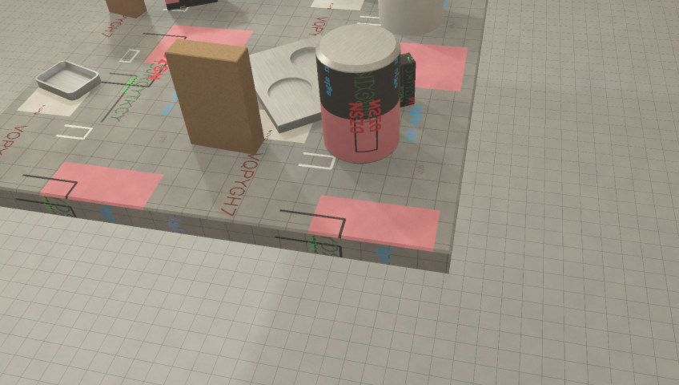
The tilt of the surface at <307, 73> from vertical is 90°.
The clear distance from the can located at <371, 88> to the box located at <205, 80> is 6.0 cm.
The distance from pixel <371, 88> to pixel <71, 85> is 37.9 cm.
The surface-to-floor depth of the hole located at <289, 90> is 0.3 cm.
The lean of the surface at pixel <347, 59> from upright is 90°.
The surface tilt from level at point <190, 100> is 90°.
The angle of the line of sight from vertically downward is 45°.
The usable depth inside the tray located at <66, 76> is 0.8 cm.
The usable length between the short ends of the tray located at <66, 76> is 6.0 cm.
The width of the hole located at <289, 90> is 4.8 cm.
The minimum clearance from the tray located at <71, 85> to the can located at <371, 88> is 28.2 cm.
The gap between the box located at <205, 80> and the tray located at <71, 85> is 16.0 cm.
